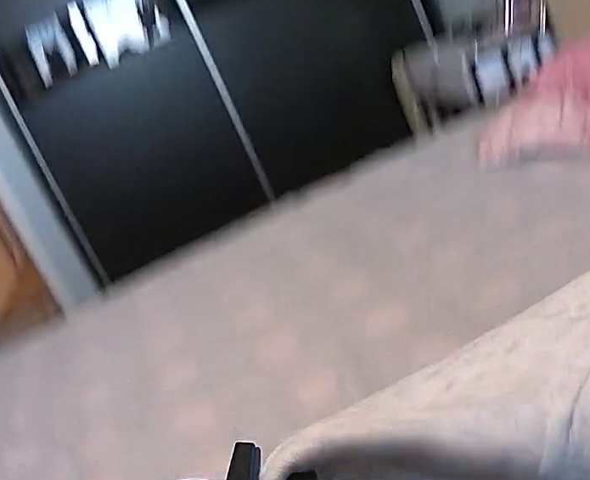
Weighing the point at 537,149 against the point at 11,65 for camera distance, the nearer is the point at 537,149.
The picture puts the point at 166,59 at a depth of 2.3 meters.
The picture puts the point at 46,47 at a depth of 2.1 meters.
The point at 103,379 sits 1.1 meters from the camera.
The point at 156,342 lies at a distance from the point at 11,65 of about 1.5 meters.
